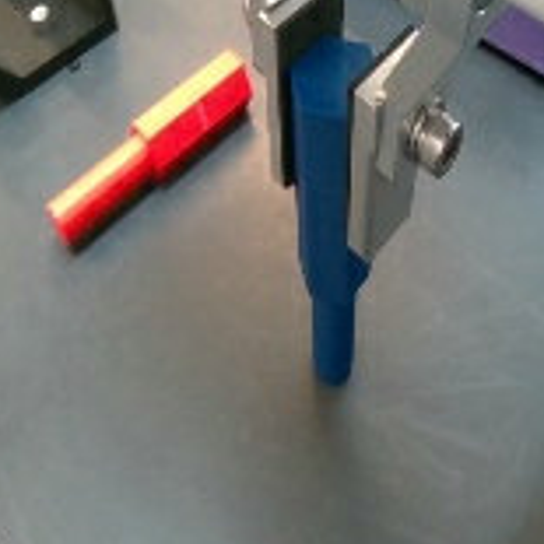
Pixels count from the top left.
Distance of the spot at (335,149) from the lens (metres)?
0.133m.

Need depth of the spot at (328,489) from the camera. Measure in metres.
0.184m.

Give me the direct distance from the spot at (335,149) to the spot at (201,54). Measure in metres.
0.186m.

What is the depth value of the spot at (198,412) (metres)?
0.201m.

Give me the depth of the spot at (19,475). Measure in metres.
0.195m.

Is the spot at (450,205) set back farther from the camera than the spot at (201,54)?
No.

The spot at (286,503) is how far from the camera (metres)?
0.183m.

